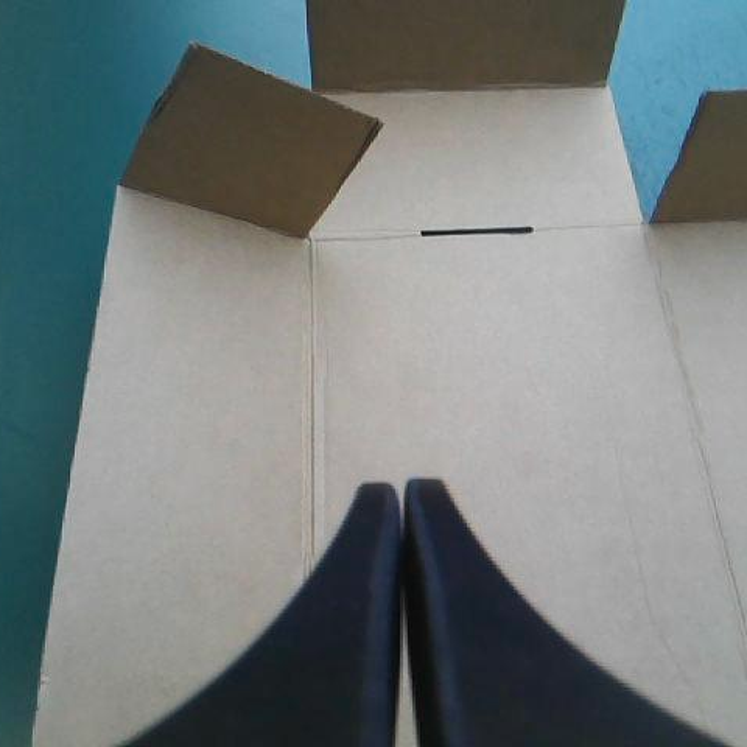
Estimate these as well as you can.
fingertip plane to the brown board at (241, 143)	27.1 centimeters
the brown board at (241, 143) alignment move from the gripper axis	left 7.1 centimeters; up 2.8 centimeters
